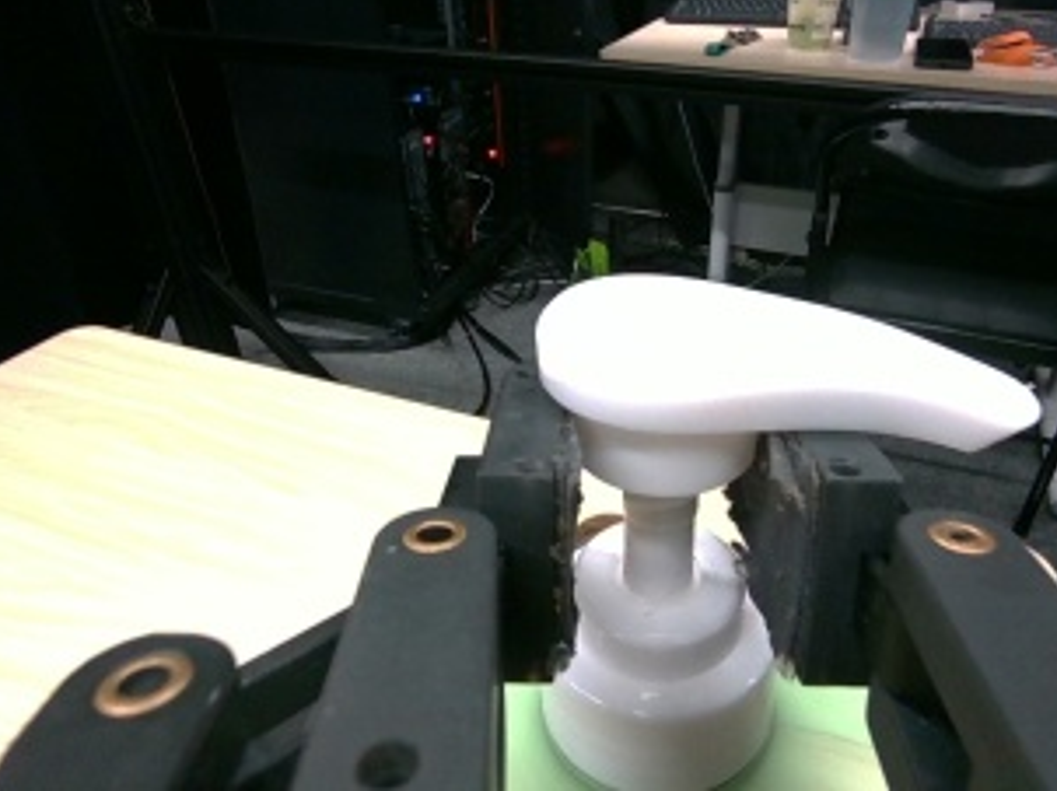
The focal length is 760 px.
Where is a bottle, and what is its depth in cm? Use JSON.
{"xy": [873, 22], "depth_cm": 106.1}
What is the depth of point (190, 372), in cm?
62.4
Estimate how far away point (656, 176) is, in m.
2.130
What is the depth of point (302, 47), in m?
1.182
